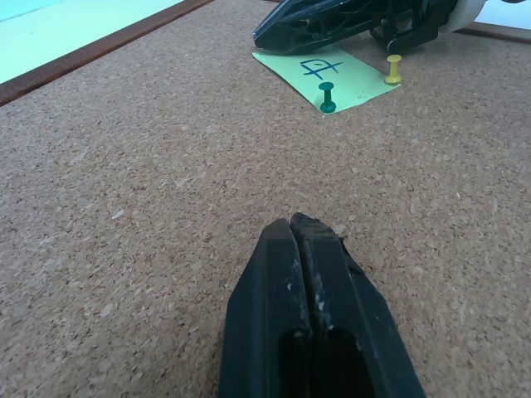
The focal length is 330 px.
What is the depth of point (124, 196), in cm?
12.1
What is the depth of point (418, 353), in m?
0.082
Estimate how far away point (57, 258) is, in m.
0.104
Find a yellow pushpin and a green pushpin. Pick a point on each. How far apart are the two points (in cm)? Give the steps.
Yellow pushpin: at (394, 69), depth ≈ 16.7 cm
Green pushpin: at (327, 97), depth ≈ 15.3 cm
Gap across the image ≈ 4.2 cm
Depth gap = 16.7 − 15.3 = 1.4 cm
Distance = √(gap across the image² + depth gap²) = √(4.2² + 1.4²) = 4.4 cm
